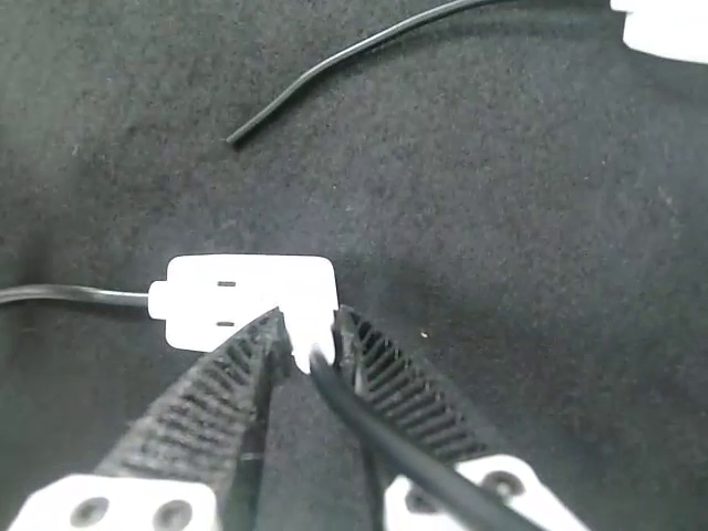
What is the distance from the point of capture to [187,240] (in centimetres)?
16.8

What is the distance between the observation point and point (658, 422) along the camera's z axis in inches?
6.05

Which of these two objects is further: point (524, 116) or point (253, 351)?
point (524, 116)

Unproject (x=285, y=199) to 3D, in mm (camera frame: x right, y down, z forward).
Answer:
(-20, -19, 166)

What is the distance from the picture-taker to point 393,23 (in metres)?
0.16

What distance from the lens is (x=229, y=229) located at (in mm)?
167

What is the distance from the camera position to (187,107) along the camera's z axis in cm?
16.9

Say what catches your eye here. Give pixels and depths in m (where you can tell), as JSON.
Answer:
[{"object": "small white plug", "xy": [310, 346]}, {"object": "white outlet strip", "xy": [239, 298], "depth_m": 0.138}]

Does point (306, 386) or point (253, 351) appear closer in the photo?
point (253, 351)

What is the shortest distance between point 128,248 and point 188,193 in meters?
0.03

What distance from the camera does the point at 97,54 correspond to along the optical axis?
0.565 feet

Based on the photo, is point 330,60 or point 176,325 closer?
point 176,325

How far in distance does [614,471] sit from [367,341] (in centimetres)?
9.8

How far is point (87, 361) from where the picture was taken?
17.0 centimetres

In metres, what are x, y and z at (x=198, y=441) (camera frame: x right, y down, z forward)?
(-0.025, 0.031, 0.085)

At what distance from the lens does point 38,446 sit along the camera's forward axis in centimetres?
17.1

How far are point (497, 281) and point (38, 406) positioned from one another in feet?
0.52

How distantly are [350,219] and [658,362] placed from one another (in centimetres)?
10.5
